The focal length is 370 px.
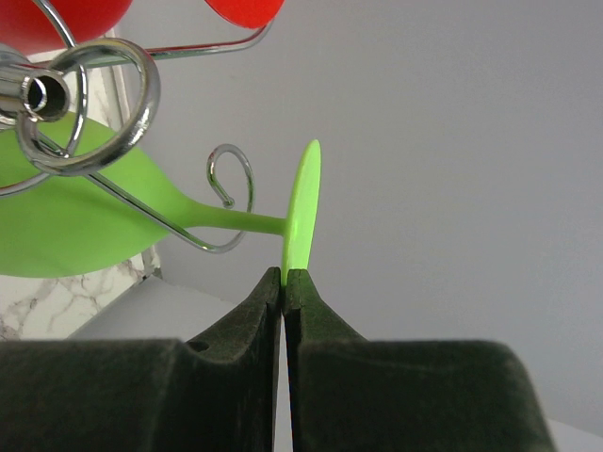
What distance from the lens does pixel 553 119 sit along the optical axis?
1.131 feet

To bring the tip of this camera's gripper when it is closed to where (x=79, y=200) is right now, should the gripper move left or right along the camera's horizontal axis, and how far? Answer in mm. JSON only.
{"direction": "left", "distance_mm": 80}

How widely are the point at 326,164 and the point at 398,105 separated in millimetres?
110

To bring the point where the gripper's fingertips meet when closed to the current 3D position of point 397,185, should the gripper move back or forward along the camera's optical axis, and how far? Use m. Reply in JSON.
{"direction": "forward", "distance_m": 0.288}

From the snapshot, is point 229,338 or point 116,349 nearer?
point 116,349

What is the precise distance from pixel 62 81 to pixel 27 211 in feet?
0.25

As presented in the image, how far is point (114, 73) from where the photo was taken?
0.49 metres

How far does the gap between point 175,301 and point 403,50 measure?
540 mm

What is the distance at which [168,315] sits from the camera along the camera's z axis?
63.4 centimetres

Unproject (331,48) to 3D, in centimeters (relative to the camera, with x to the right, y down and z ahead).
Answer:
(3.0, -19.1, 39.4)

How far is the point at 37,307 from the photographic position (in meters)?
0.47

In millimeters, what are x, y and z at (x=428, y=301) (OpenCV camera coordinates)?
(168, 99, 496)

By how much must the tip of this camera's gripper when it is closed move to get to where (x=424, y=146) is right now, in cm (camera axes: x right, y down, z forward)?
(13.9, -10.7, 25.5)

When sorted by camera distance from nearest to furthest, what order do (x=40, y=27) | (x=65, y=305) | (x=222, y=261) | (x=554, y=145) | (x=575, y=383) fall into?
(x=40, y=27) < (x=554, y=145) < (x=575, y=383) < (x=65, y=305) < (x=222, y=261)

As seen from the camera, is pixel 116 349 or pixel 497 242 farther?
pixel 497 242

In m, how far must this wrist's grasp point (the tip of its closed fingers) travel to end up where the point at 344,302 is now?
0.42

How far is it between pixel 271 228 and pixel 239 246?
448mm

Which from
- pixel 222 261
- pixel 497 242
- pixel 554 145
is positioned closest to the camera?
pixel 554 145

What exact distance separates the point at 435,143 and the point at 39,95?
0.38 meters

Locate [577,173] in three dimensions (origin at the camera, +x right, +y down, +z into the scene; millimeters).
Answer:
(267, -53, 357)

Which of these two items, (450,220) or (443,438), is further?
(450,220)

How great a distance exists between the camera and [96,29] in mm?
187

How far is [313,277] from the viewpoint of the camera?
557 mm

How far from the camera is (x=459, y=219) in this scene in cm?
42.7

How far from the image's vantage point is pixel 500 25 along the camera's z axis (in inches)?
12.94

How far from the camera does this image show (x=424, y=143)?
40.3 centimetres

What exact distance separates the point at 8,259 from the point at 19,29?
4.40 inches
